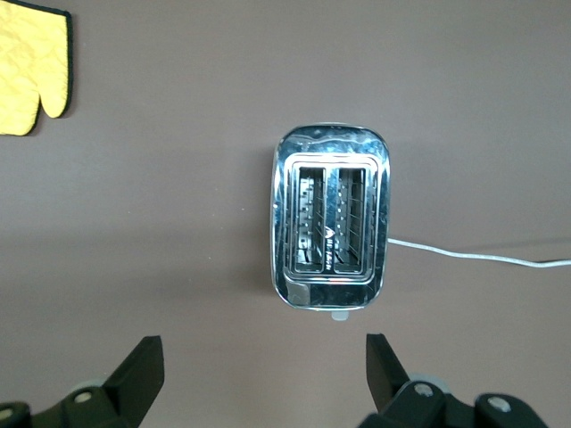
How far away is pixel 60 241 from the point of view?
636 mm

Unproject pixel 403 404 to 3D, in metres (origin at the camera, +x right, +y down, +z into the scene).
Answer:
(0.034, 0.055, 0.100)

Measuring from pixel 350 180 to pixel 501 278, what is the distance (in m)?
0.389

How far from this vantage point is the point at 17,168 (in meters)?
0.624

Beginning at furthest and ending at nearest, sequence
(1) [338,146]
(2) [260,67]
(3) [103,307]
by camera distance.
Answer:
(3) [103,307] → (2) [260,67] → (1) [338,146]

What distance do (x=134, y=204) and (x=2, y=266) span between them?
0.277 meters

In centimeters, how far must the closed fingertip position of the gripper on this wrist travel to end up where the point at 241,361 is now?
54.6

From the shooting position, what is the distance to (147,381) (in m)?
0.136

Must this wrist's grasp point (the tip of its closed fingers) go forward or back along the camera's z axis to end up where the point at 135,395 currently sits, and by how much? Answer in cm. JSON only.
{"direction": "back", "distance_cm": 4.0}

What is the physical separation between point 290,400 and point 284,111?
1.791 feet

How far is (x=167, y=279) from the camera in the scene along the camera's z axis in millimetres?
644

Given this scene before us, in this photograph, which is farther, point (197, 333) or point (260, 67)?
point (197, 333)

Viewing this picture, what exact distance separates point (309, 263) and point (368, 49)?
15.68 inches

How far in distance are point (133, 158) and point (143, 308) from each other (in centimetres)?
28.2

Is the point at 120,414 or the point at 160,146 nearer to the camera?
the point at 120,414

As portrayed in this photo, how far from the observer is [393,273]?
2.098 feet

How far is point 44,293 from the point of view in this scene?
0.644 meters

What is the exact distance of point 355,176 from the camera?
1.531ft

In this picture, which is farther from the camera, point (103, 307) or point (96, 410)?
point (103, 307)

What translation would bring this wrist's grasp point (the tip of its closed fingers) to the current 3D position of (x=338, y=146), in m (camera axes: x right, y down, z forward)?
(0.075, -0.147, 0.274)

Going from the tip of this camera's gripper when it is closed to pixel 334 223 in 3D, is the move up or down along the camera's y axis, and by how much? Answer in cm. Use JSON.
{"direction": "up", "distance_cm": 4.9}

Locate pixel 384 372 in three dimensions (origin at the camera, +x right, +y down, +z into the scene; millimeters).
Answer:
(35, 56, 122)

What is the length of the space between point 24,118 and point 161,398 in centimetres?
57.4

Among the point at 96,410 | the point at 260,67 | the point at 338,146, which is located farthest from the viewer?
the point at 260,67

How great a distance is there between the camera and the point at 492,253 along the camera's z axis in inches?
24.97

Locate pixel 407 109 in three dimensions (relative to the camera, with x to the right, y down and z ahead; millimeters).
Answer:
(213, -189, 613)

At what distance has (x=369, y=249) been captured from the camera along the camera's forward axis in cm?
46.4
